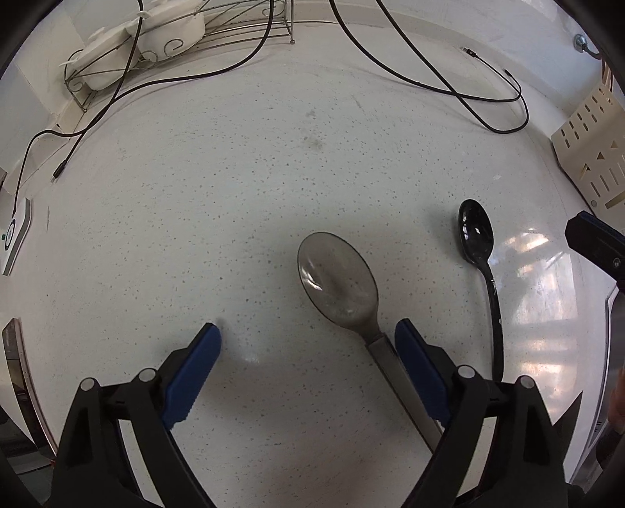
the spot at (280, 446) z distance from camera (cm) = 10.3
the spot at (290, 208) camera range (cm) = 13.7
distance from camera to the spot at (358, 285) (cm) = 11.8
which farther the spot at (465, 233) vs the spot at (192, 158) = spot at (192, 158)
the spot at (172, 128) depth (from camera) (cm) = 15.3
